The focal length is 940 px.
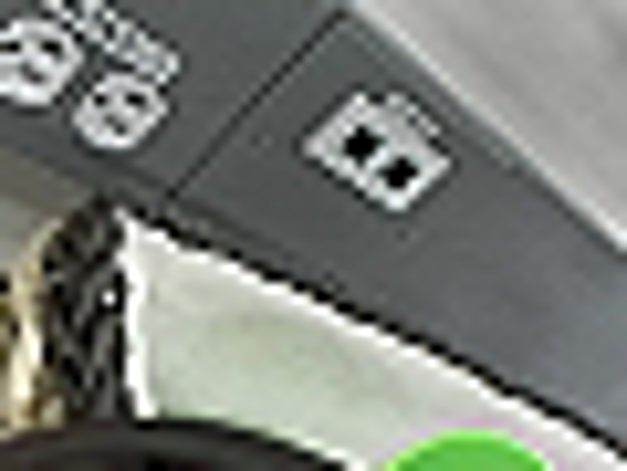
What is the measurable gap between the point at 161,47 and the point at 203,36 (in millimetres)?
16

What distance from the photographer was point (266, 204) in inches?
16.45

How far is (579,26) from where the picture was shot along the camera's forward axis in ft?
1.54

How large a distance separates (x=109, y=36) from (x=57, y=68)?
2.2cm

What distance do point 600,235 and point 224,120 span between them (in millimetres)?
237

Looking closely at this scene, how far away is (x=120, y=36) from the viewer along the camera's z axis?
1.125ft

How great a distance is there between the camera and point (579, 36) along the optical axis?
47.4 centimetres

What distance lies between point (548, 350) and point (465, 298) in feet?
0.31

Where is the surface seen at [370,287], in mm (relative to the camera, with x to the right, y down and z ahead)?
(29, 27, 478)

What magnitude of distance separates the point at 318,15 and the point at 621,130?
23.5 cm

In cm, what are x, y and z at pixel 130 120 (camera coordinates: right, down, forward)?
(-7.1, -4.4, 36.6)

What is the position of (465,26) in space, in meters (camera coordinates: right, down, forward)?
(0.070, -0.096, 0.448)

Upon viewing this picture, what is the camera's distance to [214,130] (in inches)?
15.08

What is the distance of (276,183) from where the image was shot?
411 mm

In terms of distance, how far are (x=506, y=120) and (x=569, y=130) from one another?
43 mm

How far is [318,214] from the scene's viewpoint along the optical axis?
0.43 m

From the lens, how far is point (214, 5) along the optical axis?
348 millimetres

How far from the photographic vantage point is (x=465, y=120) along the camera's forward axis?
16.68 inches

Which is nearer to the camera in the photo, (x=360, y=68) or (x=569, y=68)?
(x=360, y=68)
